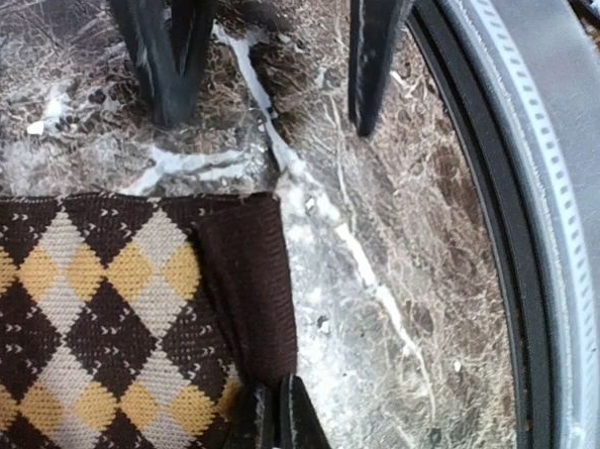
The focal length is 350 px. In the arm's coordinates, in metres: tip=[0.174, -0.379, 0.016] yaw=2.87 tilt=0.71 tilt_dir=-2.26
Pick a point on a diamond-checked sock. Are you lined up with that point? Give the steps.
Diamond-checked sock: at (85, 309)
Where the gripper would land, going straight down: (268, 385)
Offset right in the picture ≈ -0.055 m
Offset up in the picture ≈ 0.024 m
Picture right, in the arm's axes = (cos(yaw), sin(yaw)) = (cos(2.87), sin(2.87)) = (-0.963, 0.268)
Picture up, in the arm's axes = (-sin(yaw), cos(yaw)) = (-0.268, -0.963)
Move = offset right · picture right + offset up · picture up = -0.055 · (-0.963, 0.268) + 0.024 · (-0.268, -0.963) = (0.047, -0.038) m
New position = tip + move = (0.174, -0.379) + (0.047, -0.038) = (0.221, -0.417) m
Length of the move = √(0.047² + (-0.038)²) = 0.060 m
Lined up (within 0.02 m)? 0.060 ≥ 0.02, so no
